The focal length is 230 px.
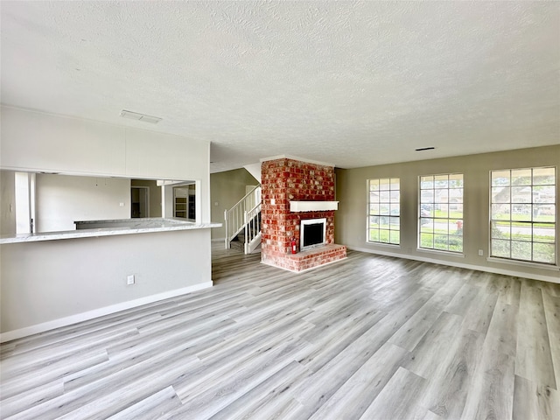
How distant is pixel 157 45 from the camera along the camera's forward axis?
1519 mm

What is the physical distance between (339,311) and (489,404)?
63.2 inches

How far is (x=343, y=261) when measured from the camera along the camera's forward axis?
226 inches

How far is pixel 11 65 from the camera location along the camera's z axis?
1.71 m

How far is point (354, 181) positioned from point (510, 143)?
3.43 m

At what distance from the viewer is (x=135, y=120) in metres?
2.88

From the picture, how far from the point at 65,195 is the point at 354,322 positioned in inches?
287

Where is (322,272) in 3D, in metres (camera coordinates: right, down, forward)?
(0.88, 1.30, 4.80)

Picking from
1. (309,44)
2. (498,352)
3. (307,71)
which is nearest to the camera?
(309,44)

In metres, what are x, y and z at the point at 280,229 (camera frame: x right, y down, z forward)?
(0.01, 0.44, 5.16)

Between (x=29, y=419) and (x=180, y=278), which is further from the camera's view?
(x=180, y=278)

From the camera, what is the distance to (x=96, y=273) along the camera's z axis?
2.96 metres

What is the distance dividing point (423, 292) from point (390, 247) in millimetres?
2699

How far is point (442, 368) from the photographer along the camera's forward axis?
80.4 inches

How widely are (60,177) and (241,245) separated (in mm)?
4891

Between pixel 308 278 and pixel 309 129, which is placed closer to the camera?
pixel 309 129

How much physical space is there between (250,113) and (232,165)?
397 centimetres

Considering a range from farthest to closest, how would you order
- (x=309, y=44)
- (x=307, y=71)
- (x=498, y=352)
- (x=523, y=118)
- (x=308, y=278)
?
(x=308, y=278) → (x=523, y=118) → (x=498, y=352) → (x=307, y=71) → (x=309, y=44)

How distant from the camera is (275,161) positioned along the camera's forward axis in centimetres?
527

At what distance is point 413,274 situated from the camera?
471 cm

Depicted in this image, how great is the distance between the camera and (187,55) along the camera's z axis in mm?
1628

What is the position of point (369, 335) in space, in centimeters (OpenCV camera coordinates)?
(99, 138, 254)
